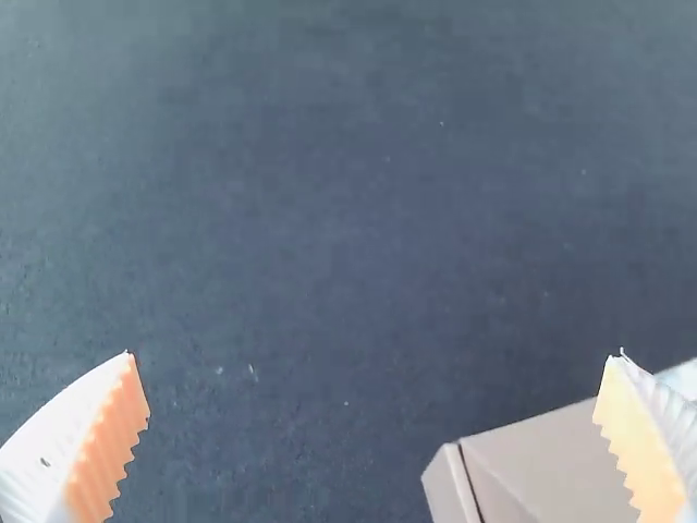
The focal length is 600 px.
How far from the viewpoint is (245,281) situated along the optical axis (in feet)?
1.276

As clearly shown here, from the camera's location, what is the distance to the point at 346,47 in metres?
0.514

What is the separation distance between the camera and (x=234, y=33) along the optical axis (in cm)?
51.8

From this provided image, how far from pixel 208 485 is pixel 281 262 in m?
0.157

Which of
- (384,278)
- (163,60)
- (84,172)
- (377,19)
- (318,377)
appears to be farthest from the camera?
(377,19)

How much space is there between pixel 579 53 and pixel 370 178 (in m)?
0.281

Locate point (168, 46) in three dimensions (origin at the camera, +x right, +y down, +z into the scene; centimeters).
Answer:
(-19.8, -21.6, 50.7)

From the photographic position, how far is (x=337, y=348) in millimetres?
370

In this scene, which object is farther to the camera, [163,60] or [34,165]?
[163,60]

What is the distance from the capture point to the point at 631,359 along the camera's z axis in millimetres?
376

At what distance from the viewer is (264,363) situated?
1.186 feet

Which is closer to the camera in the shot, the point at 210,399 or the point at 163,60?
the point at 210,399

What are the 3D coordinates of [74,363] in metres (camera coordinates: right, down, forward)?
(-0.200, 0.060, 0.349)

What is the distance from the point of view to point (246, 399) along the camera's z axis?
0.349m

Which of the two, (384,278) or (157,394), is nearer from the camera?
(157,394)

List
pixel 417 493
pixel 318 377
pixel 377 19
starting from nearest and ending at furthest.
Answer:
pixel 417 493 < pixel 318 377 < pixel 377 19

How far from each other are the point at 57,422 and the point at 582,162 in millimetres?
448

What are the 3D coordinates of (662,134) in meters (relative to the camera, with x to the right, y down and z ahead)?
(0.271, -0.130, 0.494)

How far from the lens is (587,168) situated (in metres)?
0.461

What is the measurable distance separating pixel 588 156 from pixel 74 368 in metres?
0.428

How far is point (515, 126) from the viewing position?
47.7 cm

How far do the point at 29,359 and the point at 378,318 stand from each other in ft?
0.806

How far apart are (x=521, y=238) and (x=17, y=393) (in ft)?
1.231
